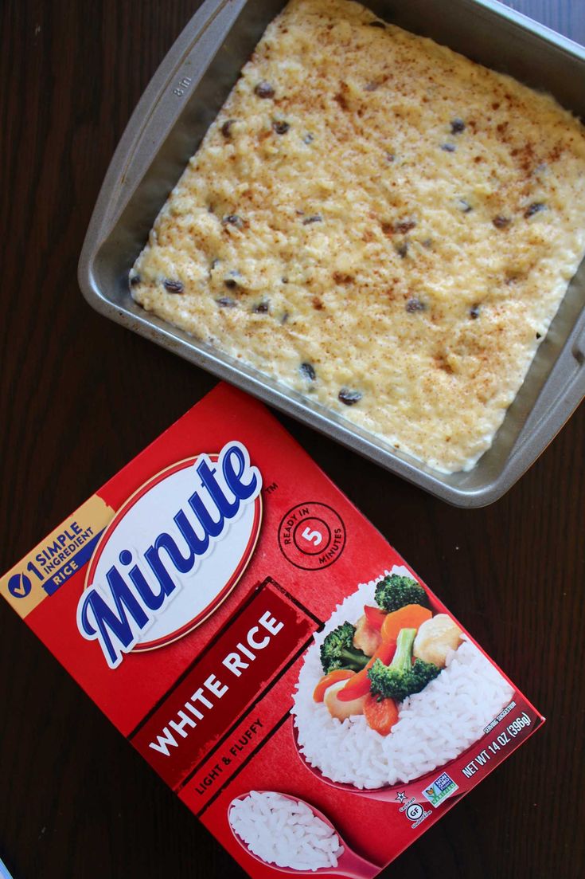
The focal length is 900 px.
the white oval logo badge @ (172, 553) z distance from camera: 379 millimetres
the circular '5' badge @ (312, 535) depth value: 376 millimetres
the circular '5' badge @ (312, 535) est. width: 29 millimetres
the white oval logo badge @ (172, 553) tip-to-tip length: 103 millimetres
